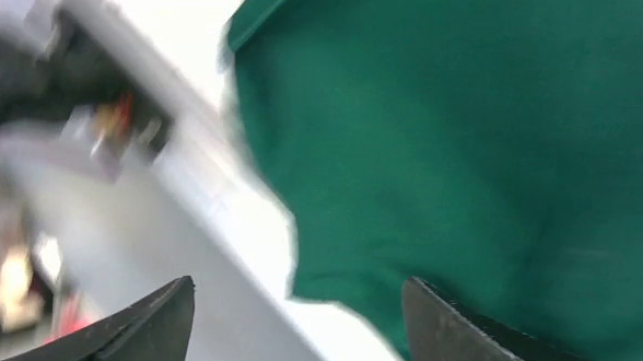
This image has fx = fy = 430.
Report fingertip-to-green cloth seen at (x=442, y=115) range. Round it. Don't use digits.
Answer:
twelve centimetres
